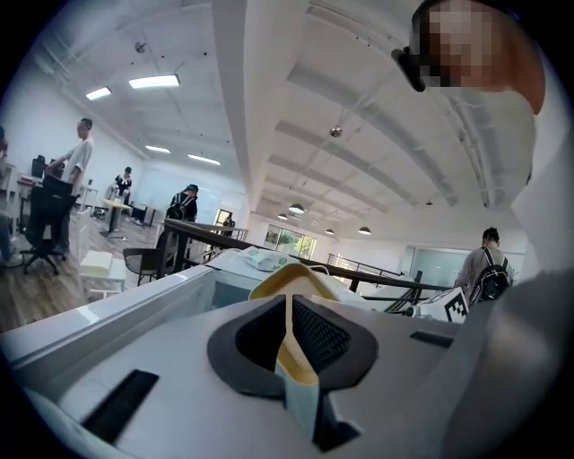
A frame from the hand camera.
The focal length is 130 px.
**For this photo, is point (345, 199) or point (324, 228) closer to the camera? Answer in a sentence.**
Between point (345, 199) and point (324, 228), the lens is nearest to point (345, 199).

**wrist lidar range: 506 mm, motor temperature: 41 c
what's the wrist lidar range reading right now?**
506 mm

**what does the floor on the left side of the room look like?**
wood-look planks

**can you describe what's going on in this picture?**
it's a wide-angle view of a bright white office-like space with several people around, and a yellowish scoop-like object by a dark gripper in front of a pale surface.

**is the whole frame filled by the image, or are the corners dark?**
the corners are black because of the round fisheye-style view.

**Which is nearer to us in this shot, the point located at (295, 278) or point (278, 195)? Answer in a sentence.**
For the point located at (295, 278) versus point (278, 195), closer to the camera is the point located at (295, 278).

